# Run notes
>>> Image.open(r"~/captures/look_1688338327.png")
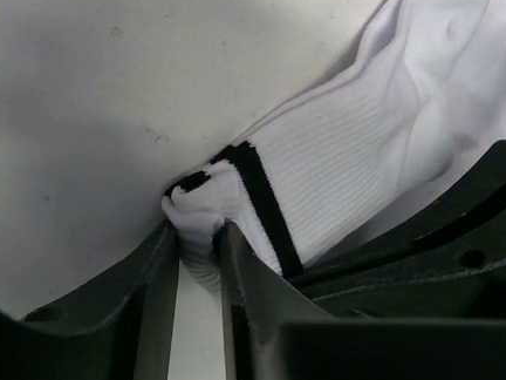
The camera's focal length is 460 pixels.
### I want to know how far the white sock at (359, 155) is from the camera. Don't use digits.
one hundred eighty-two millimetres

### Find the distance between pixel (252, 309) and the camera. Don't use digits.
seventy-eight millimetres

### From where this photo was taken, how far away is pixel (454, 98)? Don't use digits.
two hundred fourteen millimetres

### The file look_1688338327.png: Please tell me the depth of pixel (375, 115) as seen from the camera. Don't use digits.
one hundred seventy-seven millimetres

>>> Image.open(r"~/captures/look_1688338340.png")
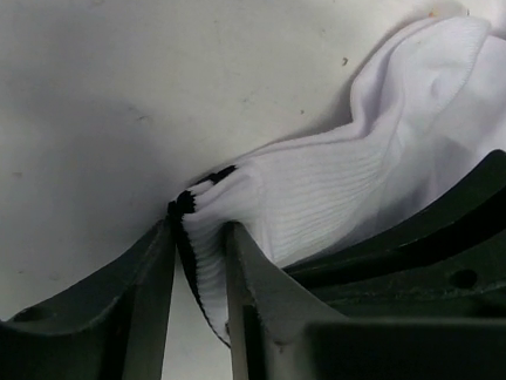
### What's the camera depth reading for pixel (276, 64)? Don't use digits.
one hundred forty-four millimetres

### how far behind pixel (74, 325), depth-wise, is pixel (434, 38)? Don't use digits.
one hundred thirteen millimetres

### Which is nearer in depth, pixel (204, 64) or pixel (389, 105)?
pixel (204, 64)

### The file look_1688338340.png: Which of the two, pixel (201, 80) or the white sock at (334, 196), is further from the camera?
the white sock at (334, 196)

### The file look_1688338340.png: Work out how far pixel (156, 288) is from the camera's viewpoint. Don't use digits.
one hundred twenty-four millimetres

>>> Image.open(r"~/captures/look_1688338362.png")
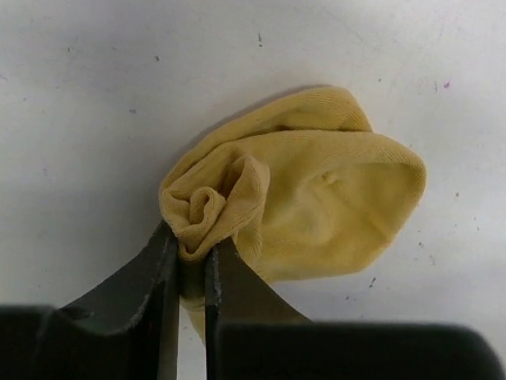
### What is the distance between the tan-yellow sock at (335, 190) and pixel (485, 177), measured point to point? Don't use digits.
one hundred sixteen millimetres

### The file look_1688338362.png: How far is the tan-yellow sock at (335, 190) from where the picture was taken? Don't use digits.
one hundred eighty-one millimetres

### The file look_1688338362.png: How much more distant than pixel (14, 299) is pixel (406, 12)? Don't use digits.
twenty-nine millimetres

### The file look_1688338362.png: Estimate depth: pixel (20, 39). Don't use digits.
one hundred thirteen millimetres

